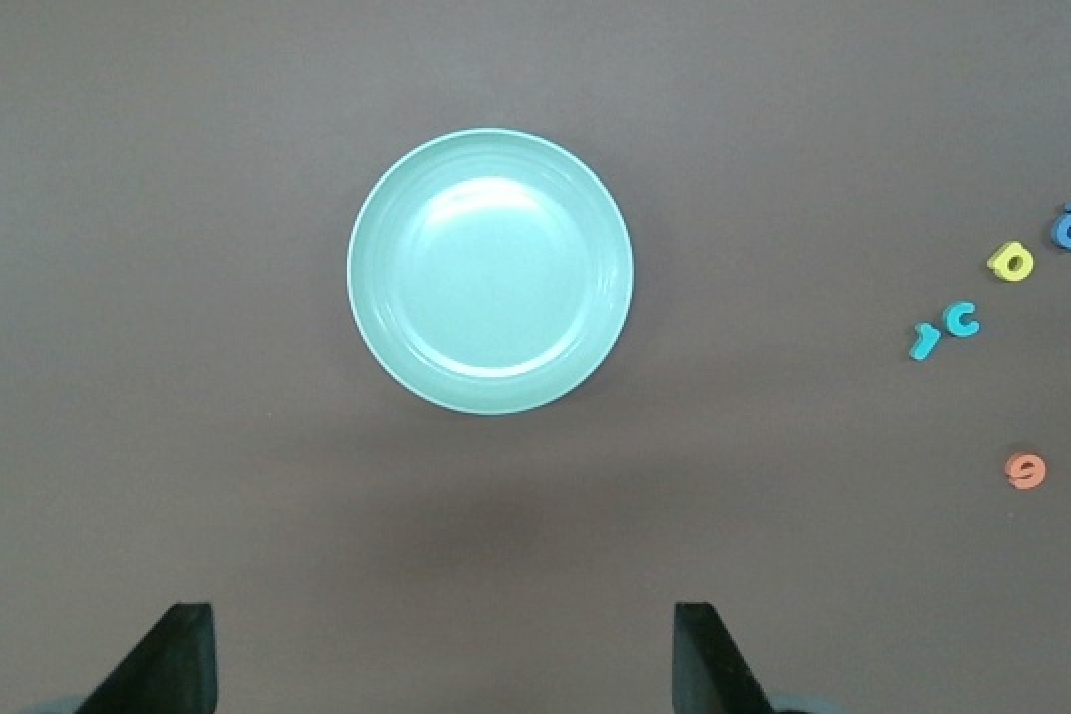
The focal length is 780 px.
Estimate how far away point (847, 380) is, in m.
0.568
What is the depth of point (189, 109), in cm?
55.1
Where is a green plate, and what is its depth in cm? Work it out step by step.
Pixel: (492, 247)
Endpoints: (389, 170), (590, 371)
Apparent size = √((590 - 389)² + (371 - 170)²) = 284 px
Actual size ≈ 19.8 cm
Depth = focal length · actual size / apparent size = 780 · 19.8 / 284 = 54.4 cm
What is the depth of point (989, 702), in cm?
59.8
